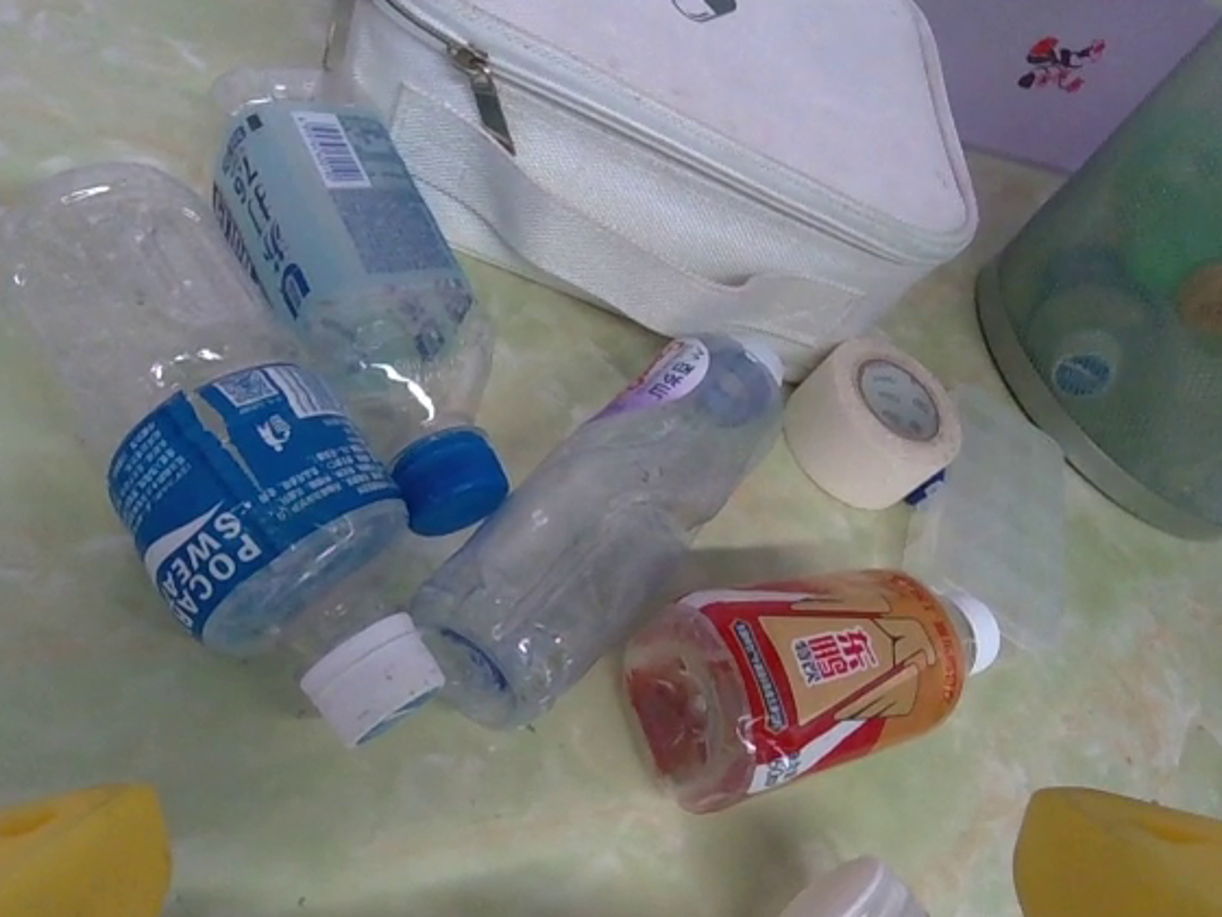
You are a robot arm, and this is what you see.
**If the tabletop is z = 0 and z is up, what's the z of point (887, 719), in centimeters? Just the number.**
4.9

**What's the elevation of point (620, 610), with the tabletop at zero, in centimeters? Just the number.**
4.6

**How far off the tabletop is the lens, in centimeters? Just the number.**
24.0

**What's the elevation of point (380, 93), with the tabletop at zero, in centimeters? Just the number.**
5.4

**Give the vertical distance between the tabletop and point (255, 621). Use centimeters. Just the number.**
3.9

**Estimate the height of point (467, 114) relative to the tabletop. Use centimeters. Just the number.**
6.3

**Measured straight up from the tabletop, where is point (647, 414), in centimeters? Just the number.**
5.2

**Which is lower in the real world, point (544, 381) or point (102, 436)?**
point (544, 381)

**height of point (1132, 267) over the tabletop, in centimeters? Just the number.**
8.4

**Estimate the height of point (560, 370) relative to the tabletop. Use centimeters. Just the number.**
0.0

